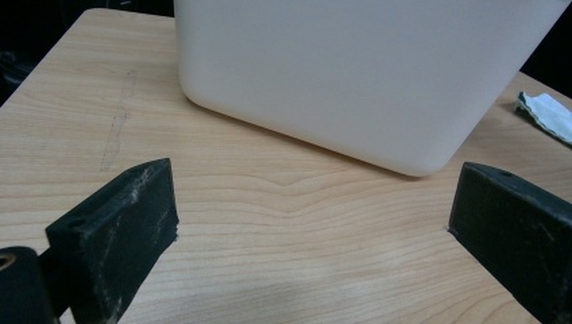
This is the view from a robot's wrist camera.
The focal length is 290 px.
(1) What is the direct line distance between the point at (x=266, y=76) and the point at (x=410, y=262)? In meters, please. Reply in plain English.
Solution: The straight-line distance between the point at (x=266, y=76) and the point at (x=410, y=262) is 0.162 m.
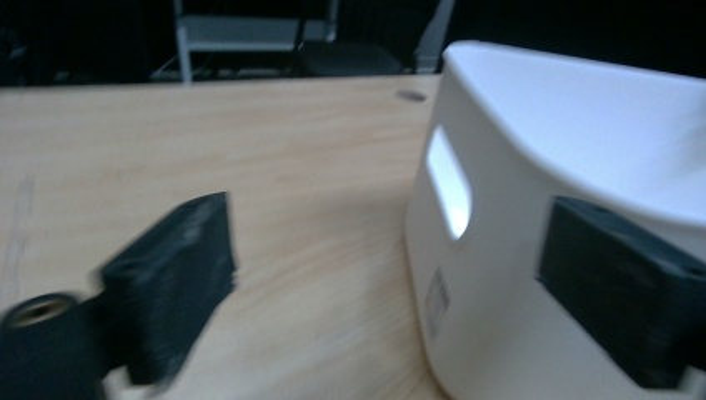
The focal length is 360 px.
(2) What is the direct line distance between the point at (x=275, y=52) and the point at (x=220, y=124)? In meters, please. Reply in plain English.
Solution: The straight-line distance between the point at (x=275, y=52) and the point at (x=220, y=124) is 1.987 m.
